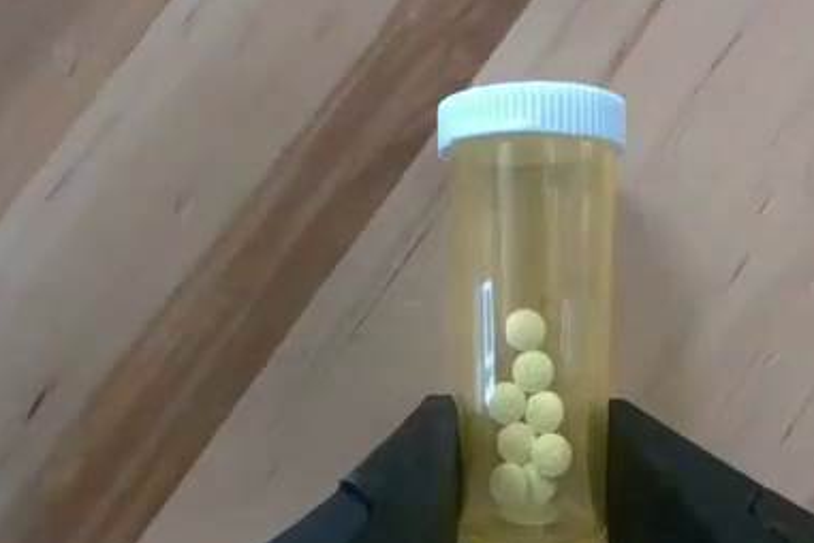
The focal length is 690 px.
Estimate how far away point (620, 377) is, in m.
0.112
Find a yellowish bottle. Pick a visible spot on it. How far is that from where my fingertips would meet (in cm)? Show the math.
Where the fingertips would meet: at (540, 434), depth ≈ 11.0 cm
Yellowish bottle: at (530, 135), depth ≈ 9.0 cm
Forward = object depth − fingertip depth = 9.0 − 11.0 = -2.0 cm
Right of the fingertips ≈ -0.3 cm
Down from the fingertips ≈ -4.2 cm
Distance = √(forward² + right² + down²) = √((-2.0)² + (-0.3)² + (-4.2)²) = 4.7 cm
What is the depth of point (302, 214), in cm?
10.5
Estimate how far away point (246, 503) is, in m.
0.105
